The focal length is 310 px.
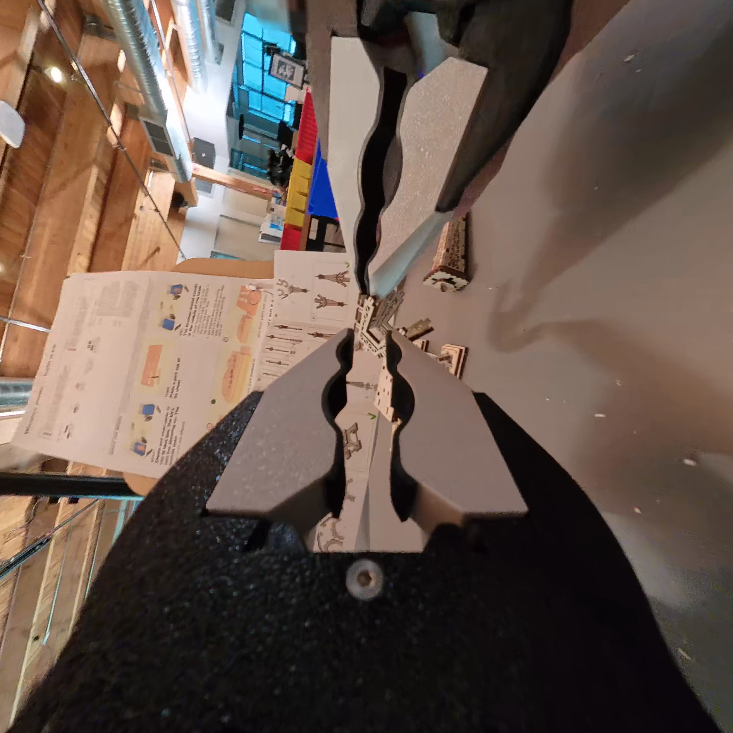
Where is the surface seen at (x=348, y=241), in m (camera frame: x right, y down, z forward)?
(-0.008, -0.060, 0.150)

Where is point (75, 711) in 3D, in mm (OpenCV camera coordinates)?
(-36, 43, 39)

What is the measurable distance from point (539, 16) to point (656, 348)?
4.29 inches

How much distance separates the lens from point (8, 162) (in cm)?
301.0

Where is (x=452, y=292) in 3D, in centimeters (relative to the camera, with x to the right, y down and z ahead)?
(7.0, -6.1, 25.2)

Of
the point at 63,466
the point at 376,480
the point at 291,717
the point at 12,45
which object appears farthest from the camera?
the point at 63,466

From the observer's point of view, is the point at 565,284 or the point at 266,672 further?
the point at 565,284

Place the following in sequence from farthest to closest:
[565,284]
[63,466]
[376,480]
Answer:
[63,466] → [376,480] → [565,284]

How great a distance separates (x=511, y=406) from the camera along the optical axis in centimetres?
17.4

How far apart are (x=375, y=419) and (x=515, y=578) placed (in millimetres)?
309

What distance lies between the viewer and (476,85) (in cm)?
9.4

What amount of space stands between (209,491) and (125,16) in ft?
17.094

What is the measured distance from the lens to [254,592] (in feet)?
0.159

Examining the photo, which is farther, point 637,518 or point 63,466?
point 63,466

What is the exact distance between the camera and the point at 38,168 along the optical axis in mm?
3366

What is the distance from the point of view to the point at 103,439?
44.0cm

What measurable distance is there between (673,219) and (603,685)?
0.483 ft

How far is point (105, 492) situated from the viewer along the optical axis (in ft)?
2.264

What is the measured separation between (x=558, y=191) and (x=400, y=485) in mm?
180

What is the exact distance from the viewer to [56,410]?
476mm

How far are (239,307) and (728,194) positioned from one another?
449 mm

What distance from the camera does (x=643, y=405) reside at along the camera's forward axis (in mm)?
115

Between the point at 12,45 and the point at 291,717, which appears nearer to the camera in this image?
the point at 291,717
